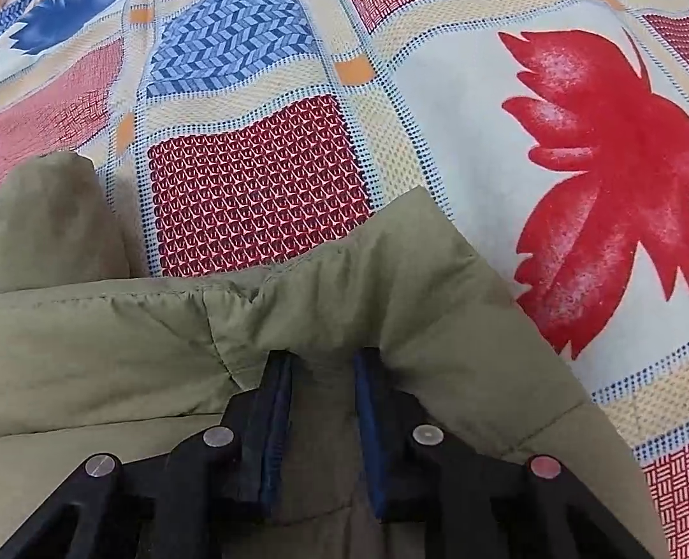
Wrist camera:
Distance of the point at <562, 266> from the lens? 4.4 inches
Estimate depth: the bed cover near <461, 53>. 5.6 inches
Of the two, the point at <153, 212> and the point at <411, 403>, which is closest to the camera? the point at <411, 403>
